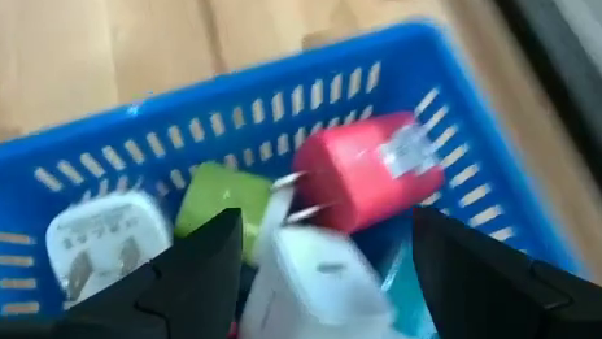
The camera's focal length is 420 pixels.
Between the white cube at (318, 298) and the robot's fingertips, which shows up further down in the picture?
the white cube at (318, 298)
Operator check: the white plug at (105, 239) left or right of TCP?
left
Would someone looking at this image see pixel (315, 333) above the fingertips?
no
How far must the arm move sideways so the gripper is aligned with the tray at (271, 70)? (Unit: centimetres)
left: 1.8
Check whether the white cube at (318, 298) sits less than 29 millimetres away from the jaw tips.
yes
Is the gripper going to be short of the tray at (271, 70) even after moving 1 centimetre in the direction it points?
yes
